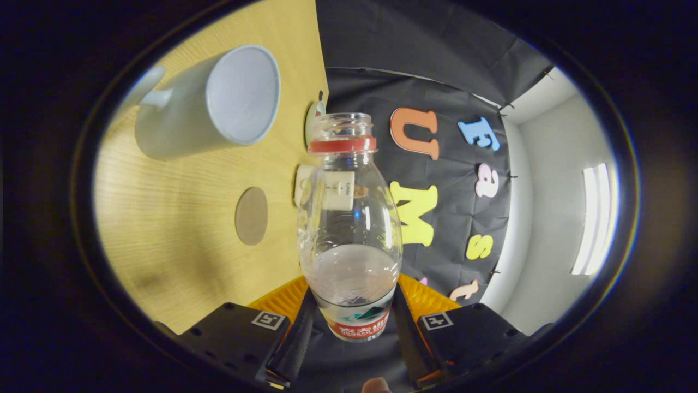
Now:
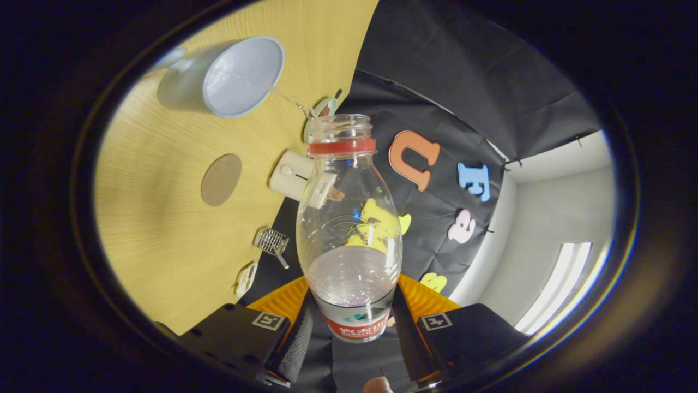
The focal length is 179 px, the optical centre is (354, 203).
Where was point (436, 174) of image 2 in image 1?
[442, 139]
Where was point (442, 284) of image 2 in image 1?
[490, 243]
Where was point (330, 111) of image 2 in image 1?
[321, 113]
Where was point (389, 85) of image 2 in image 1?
[362, 73]
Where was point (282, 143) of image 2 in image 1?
[292, 160]
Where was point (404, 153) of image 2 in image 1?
[405, 130]
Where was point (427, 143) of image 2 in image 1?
[422, 113]
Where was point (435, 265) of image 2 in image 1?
[476, 226]
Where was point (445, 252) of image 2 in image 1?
[480, 211]
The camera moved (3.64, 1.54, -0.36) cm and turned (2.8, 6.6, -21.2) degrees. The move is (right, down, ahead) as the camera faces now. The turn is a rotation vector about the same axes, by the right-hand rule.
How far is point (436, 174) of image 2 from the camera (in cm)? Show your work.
Match in image 1: (442, 139)
Lens distortion: too large to triangulate
Estimated depth ≈ 99.1 cm
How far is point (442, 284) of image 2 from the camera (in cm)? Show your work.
Match in image 1: (490, 243)
Lens distortion: too large to triangulate
Estimated depth ≈ 108.4 cm
